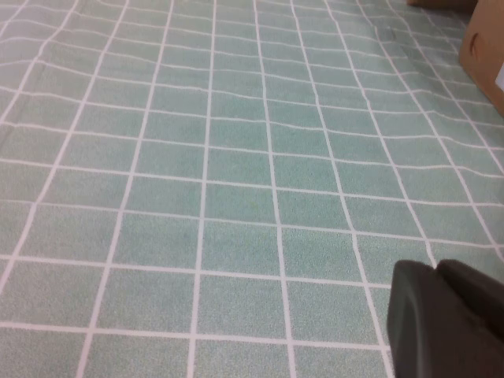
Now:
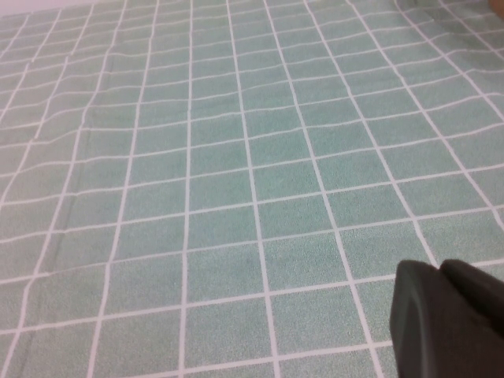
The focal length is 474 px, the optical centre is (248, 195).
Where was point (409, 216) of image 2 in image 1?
[349, 229]
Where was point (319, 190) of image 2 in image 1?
[270, 184]
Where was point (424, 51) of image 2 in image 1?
[392, 83]
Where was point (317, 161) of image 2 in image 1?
[274, 156]
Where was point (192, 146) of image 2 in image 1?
[151, 109]
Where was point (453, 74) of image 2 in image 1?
[414, 110]
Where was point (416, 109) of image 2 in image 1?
[375, 133]
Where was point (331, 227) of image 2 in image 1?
[274, 222]
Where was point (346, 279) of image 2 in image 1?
[278, 274]
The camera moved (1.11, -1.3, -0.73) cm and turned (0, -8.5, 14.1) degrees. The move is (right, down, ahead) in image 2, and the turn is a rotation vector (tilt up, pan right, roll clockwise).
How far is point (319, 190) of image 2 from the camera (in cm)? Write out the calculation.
Match in image 1: (270, 184)
Lens distortion: small
Without the rotation = (270, 184) rotated by (0, 8.5, -14.1) degrees = (337, 170)
Disparity in y = 170 - 190 = -20 px
Pixels from centre = 170 - 195 = -25 px
Depth = (focal length × move down - pixels from centre × move ahead) / disparity = (474 × (-1.3) - (-25) × (-0.73)) / (-20) = (-616.2 - 18.25) / (-20) = -634.45 / (-20) = 31.7 cm
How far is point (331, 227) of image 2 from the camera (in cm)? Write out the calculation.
Match in image 1: (274, 222)
Lens distortion: small
Without the rotation = (274, 222) rotated by (0, 8.5, -14.1) degrees = (351, 207)
Disparity in x = 351 - 331 = 20 px
Pixels from centre = 351 - 248 = 103 px
Depth = (focal length × move right - pixels from centre × move ahead) / disparity = (474 × 1.11 - 103 × (-0.73)) / 20 = (526.14 - (-75.19)) / 20 = 601.33 / 20 = 30.1 cm
